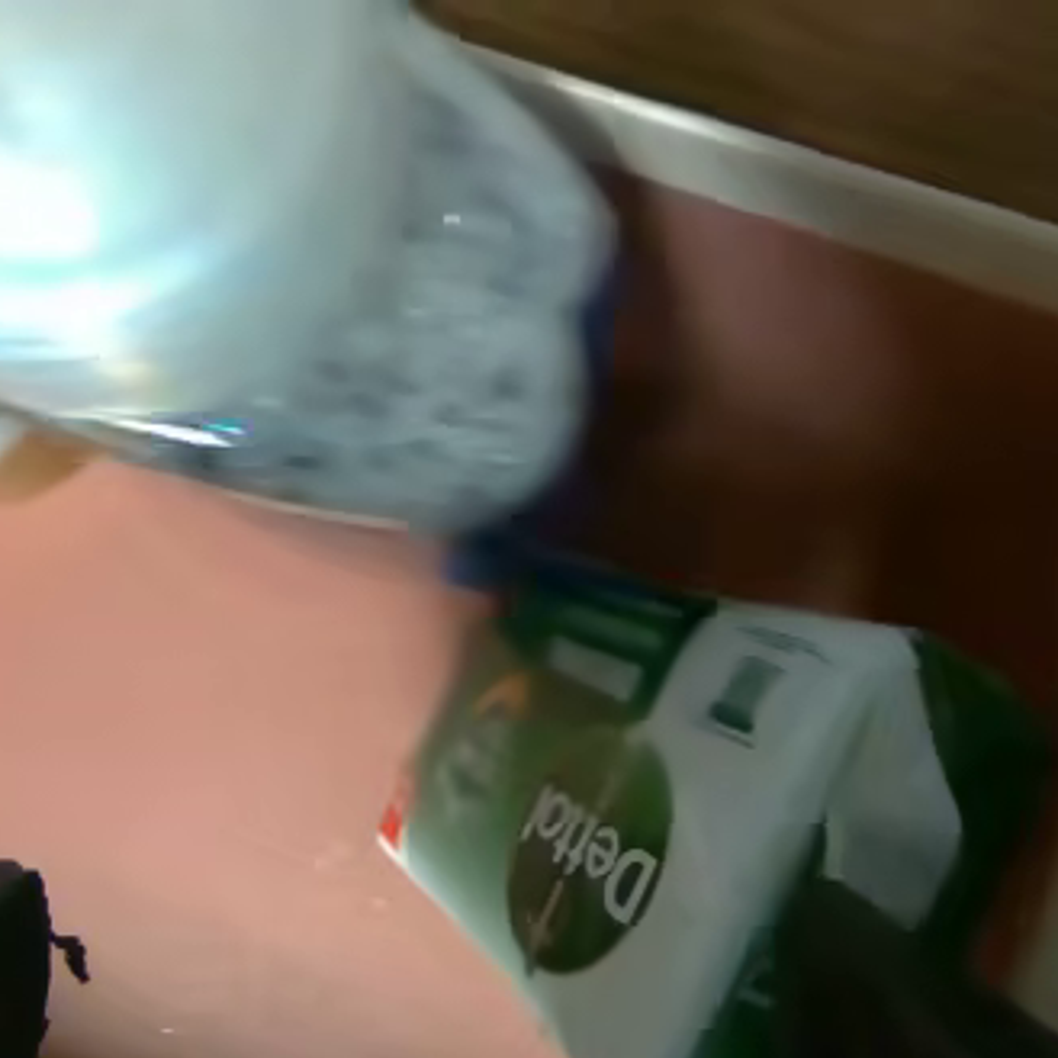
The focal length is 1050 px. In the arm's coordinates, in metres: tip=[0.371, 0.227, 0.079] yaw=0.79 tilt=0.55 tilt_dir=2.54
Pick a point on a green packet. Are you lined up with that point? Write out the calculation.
Green packet: pixel (670, 853)
Where the gripper would land: (456, 828)
Gap right in the image ≈ 0.025 m
Gap up in the image ≈ 0.008 m, ignoring height (the point only appears below the landing spot because of the viewpoint)
Image right, in the arm's axes = (cos(yaw), sin(yaw)) = (cos(0.79), sin(0.79)) = (0.704, 0.710)
Image up, in the arm's axes = (-sin(yaw), cos(yaw)) = (-0.710, 0.704)
Move = gap right × image right + gap up × image up = 0.025 × (0.704, 0.710) + 0.008 × (-0.710, 0.704) = (0.012, 0.023) m
Goal = tip + move = (0.371, 0.227) + (0.012, 0.023) = (0.383, 0.250) m
Length of the move = √(0.012² + 0.023²) = 0.026 m
Lined up (within 0.02 m)? 0.026 ≥ 0.02, so no
